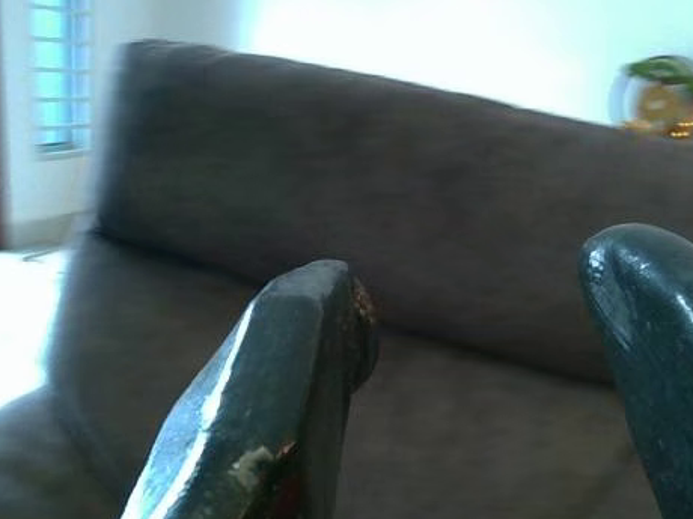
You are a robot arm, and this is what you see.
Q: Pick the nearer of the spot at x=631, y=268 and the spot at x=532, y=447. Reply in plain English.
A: It's the spot at x=631, y=268.
